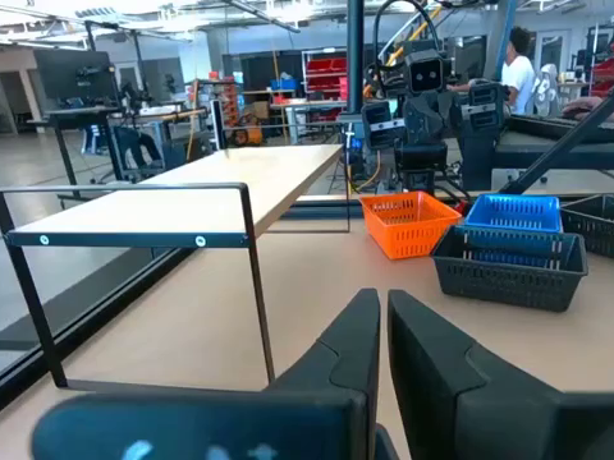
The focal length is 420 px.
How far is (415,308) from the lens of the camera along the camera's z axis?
0.289ft

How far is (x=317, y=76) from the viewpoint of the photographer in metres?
3.32

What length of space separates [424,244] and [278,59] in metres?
3.12

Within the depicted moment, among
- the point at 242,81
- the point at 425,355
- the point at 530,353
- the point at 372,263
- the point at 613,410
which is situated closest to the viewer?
the point at 613,410

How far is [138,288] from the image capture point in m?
0.56

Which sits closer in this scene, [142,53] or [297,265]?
[297,265]

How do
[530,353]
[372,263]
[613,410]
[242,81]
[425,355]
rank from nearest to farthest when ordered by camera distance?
1. [613,410]
2. [425,355]
3. [530,353]
4. [372,263]
5. [242,81]

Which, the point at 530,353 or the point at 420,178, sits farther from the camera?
the point at 420,178

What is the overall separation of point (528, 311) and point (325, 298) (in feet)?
0.80

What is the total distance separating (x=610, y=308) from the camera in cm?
43.6

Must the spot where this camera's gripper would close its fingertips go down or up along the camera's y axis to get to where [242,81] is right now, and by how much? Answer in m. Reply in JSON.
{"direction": "up", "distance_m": 1.223}

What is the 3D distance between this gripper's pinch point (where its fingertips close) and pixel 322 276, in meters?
0.47

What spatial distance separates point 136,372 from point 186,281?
179 mm

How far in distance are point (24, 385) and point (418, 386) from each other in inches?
17.69

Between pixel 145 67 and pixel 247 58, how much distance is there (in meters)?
0.85

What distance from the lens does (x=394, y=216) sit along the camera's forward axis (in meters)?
0.74

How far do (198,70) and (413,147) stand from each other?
326.7 centimetres

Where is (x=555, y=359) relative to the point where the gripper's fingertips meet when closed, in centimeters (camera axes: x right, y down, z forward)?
(21.7, 10.4, 26.5)

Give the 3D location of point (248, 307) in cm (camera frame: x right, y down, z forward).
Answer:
(-6.9, 9.3, 50.6)

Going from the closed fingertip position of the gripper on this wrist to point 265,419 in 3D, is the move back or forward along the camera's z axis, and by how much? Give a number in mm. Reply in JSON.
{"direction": "back", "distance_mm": 73}

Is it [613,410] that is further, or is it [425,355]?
[425,355]

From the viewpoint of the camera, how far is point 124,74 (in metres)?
3.53

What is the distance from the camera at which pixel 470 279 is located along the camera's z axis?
481 mm

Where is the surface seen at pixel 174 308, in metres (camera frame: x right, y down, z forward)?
(-0.161, 0.096, 0.522)

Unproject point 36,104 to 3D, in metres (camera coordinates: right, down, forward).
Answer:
(-2.287, -1.070, 3.721)

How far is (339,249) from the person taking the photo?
65.0 centimetres

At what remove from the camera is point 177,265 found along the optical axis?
0.64 meters
